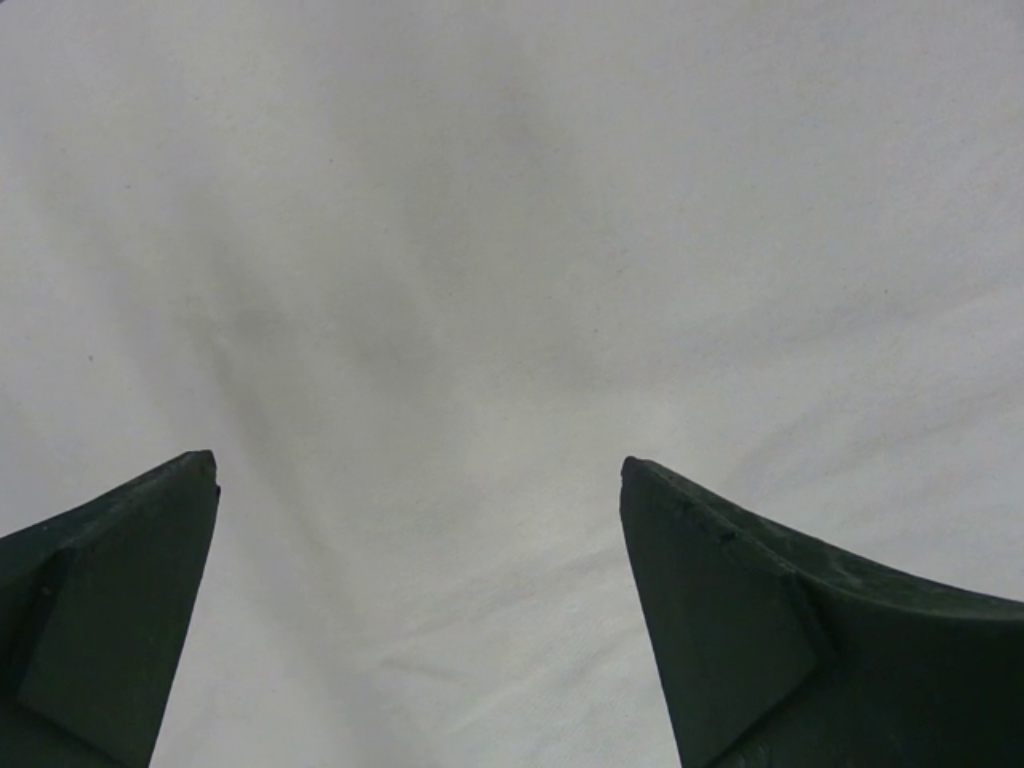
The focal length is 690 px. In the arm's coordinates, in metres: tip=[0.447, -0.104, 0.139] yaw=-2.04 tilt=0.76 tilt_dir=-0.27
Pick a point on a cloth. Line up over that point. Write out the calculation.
Cloth: at (431, 252)
Where the gripper would land: (479, 397)
Gap right in the image ~ -0.017 m
Gap up in the image ~ 0.054 m
Image right, in the arm's axes = (cos(yaw), sin(yaw)) = (cos(-2.04), sin(-2.04)) = (-0.452, -0.892)
Image up, in the arm's axes = (-sin(yaw), cos(yaw)) = (0.892, -0.452)
Move = gap right * image right + gap up * image up = -0.017 * (-0.452, -0.892) + 0.054 * (0.892, -0.452) = (0.056, -0.009) m
New position = tip + move = (0.447, -0.104) + (0.056, -0.009) = (0.503, -0.113) m
Length of the move = sqrt(0.056**2 + (-0.009)**2) = 0.057 m
Lined up already (within 0.02 m)? 0.057 >= 0.02, so no
